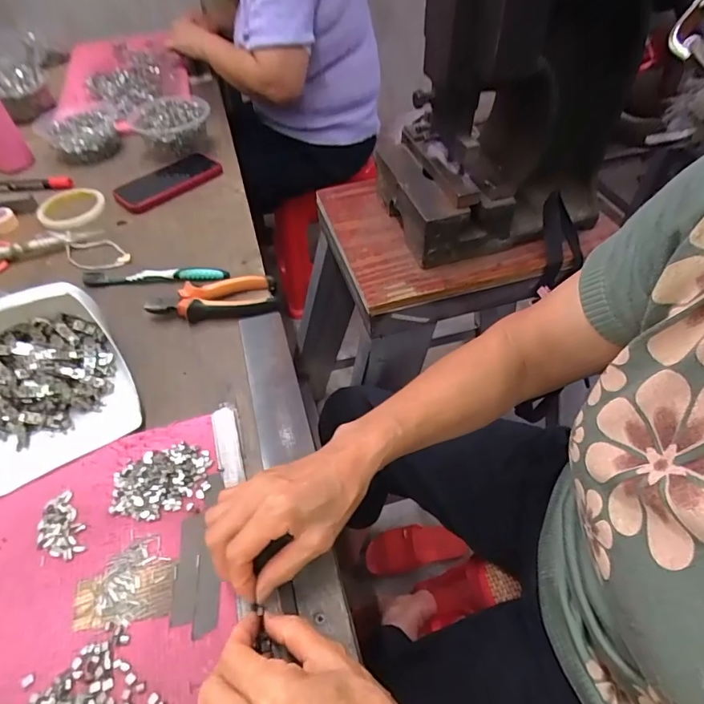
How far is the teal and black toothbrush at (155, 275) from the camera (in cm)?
58.6
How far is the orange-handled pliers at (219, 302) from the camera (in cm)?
54.6
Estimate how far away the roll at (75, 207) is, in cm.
71.0
